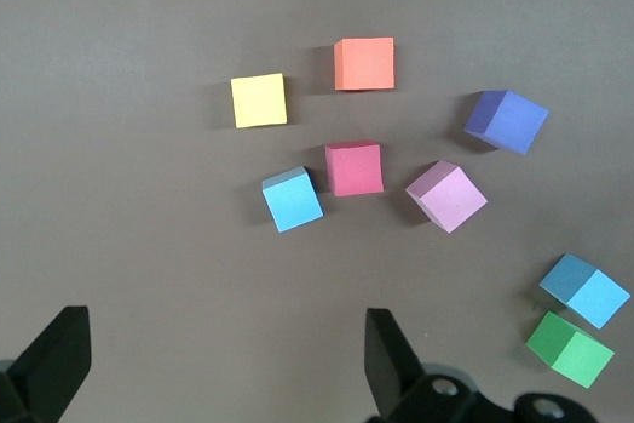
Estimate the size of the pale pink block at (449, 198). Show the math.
Real size ≈ 7.9 cm
Edges: (426, 171), (467, 219)
Apparent size = √((467 − 426)² + (219 − 171)²) = 63 px
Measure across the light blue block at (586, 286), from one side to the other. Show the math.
Real size ≈ 5.9 cm
Edges: (571, 307), (599, 271)
Apparent size = √((599 − 571)² + (307 − 271)²) = 46 px
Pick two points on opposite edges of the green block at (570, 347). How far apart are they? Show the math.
Real size ≈ 6.4 cm
Edges: (555, 370), (582, 330)
Apparent size = √((582 − 555)² + (370 − 330)²) = 48 px
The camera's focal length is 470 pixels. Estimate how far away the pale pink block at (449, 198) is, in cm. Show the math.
Depth = focal length × real size ÷ apparent size = 470 × 7.9 ÷ 63 = 58.9 cm
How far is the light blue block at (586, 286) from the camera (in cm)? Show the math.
Depth = focal length × real size ÷ apparent size = 470 × 5.9 ÷ 46 = 60.3 cm
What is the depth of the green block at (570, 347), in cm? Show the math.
Depth = focal length × real size ÷ apparent size = 470 × 6.4 ÷ 48 = 62.7 cm
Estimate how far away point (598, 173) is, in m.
0.644
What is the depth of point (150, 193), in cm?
64.6
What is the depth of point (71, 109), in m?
0.630
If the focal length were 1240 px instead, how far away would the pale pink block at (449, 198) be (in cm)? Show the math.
Depth = focal length × real size ÷ apparent size = 1240 × 7.9 ÷ 63 = 155.5 cm
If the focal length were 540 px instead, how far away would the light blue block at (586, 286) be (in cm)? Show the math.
Depth = focal length × real size ÷ apparent size = 540 × 5.9 ÷ 46 = 69.3 cm
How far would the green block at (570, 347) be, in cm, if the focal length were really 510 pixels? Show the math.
Depth = focal length × real size ÷ apparent size = 510 × 6.4 ÷ 48 = 68.0 cm
